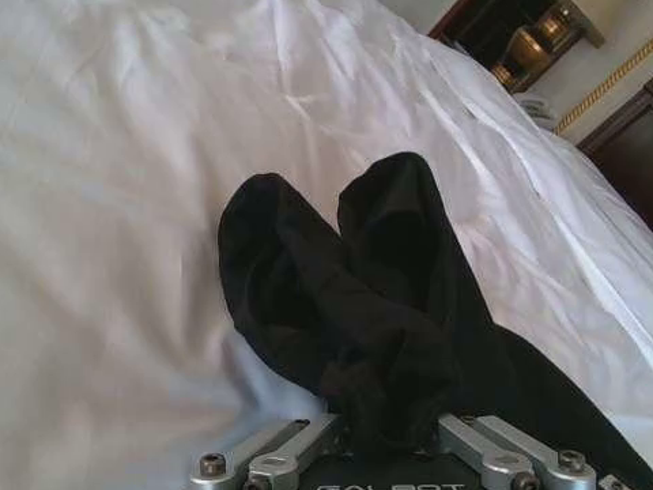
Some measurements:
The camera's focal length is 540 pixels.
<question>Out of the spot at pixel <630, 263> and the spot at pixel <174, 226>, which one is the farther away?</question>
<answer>the spot at pixel <630, 263></answer>
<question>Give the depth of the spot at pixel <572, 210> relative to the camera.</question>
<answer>94.0 centimetres</answer>
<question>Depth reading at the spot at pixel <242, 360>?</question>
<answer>22.3 centimetres</answer>
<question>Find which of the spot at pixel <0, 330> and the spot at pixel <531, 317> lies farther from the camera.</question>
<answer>the spot at pixel <531, 317></answer>
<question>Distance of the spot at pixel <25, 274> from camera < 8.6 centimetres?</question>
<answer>no</answer>
